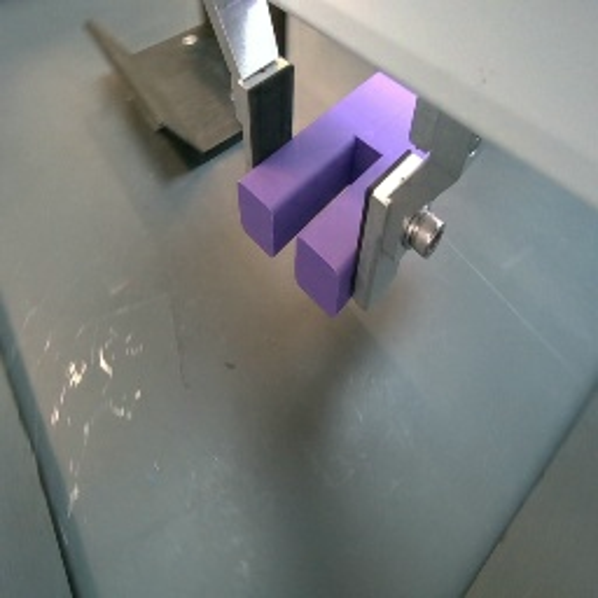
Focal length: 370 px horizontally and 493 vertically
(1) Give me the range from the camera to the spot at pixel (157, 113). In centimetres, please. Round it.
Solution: The depth is 24 centimetres.
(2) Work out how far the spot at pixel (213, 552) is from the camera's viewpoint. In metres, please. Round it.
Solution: It's roughly 0.16 metres from the lens.
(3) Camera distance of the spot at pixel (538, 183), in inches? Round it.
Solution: Maybe 11 inches.
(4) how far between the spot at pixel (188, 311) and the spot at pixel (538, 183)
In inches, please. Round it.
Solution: roughly 10 inches
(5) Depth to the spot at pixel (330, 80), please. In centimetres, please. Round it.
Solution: Looks like 32 centimetres.
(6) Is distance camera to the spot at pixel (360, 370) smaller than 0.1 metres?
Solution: No.
